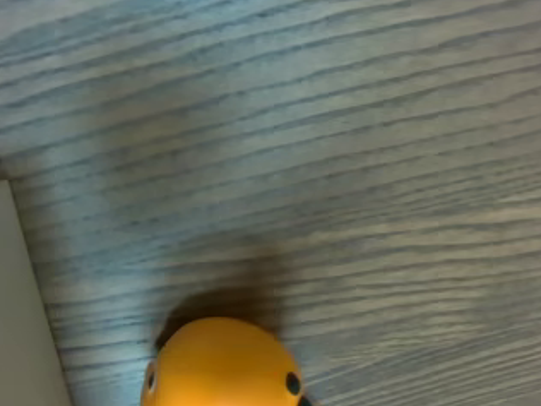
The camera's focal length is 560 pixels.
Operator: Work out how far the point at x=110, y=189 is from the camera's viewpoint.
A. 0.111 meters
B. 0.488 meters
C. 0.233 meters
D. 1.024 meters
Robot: C
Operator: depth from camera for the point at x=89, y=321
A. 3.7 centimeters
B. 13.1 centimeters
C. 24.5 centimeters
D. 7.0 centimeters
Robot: C
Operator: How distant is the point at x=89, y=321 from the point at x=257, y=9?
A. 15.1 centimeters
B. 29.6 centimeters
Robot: A
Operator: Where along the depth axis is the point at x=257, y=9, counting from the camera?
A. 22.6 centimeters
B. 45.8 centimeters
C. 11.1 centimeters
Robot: A
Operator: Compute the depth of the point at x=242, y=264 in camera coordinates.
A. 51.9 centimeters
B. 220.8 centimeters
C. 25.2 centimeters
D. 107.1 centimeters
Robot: C
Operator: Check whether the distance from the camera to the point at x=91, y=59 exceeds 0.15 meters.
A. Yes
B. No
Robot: A
